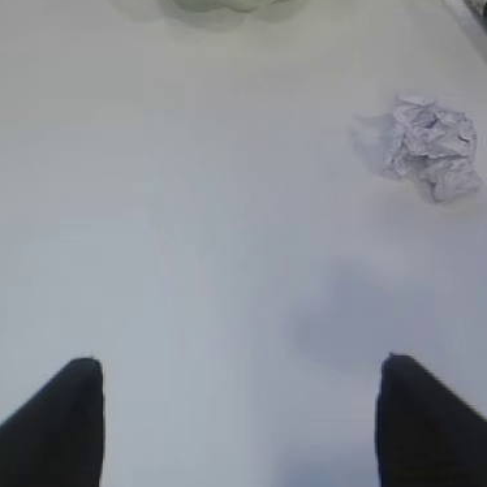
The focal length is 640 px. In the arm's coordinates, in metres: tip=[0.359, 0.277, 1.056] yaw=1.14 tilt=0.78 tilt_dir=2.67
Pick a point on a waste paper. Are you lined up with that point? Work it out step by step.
Waste paper: at (431, 150)
Where the gripper would land, going straight down: (209, 480)
Gap right in the image ~ 0.150 m
Gap up in the image ~ 0.215 m
Image right, in the arm's axes = (cos(yaw), sin(yaw)) = (cos(1.14), sin(1.14)) = (0.418, 0.909)
Image up, in the arm's axes = (-sin(yaw), cos(yaw)) = (-0.909, 0.418)
Move = gap right * image right + gap up * image up = 0.150 * (0.418, 0.909) + 0.215 * (-0.909, 0.418) = (-0.133, 0.226) m
Target = tip + move = (0.359, 0.277) + (-0.133, 0.226) = (0.226, 0.503) m
Distance to move = sqrt((-0.133)**2 + 0.226**2) = 0.262 m
Lined up (within 0.02 m)? 0.262 >= 0.02, so no
